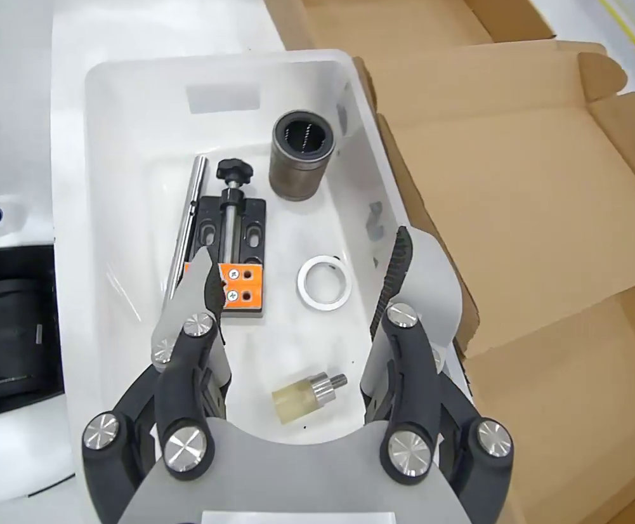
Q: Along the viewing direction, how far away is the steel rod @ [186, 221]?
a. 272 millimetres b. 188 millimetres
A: a
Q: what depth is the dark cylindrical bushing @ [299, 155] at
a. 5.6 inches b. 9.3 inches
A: b
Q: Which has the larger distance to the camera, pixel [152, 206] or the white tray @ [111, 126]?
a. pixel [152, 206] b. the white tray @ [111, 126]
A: a
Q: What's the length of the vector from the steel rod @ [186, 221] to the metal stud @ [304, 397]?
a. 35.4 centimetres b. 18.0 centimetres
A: b
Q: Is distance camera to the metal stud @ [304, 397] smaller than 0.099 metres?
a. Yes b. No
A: b
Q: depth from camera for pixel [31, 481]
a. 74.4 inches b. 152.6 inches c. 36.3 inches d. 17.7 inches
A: d
